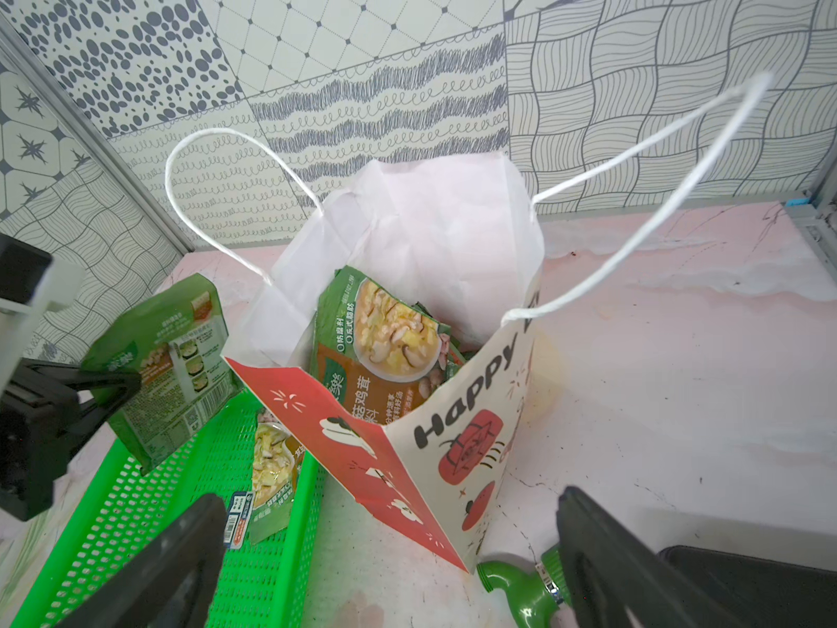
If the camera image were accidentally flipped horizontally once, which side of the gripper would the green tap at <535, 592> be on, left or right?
Left.
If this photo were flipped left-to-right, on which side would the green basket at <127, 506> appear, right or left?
Right.
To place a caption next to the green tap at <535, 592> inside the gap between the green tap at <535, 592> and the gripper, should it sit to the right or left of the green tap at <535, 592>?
Left.
